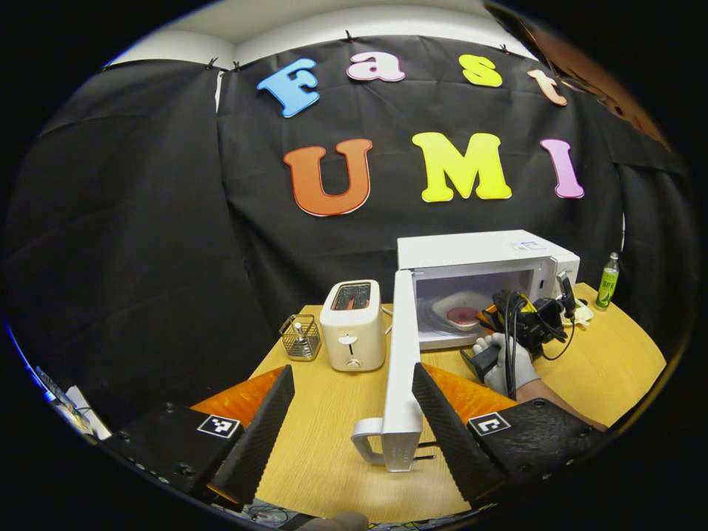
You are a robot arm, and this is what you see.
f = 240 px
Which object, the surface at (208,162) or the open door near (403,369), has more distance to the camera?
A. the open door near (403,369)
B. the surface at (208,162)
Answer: B
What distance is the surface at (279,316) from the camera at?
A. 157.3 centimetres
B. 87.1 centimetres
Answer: B
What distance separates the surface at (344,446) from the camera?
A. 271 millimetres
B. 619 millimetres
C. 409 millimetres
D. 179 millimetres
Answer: A
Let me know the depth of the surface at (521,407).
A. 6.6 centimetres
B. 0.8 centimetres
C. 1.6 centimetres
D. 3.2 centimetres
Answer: A
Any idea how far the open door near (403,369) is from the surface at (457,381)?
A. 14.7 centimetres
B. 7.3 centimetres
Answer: B
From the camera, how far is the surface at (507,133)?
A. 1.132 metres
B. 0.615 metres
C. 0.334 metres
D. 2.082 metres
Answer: B
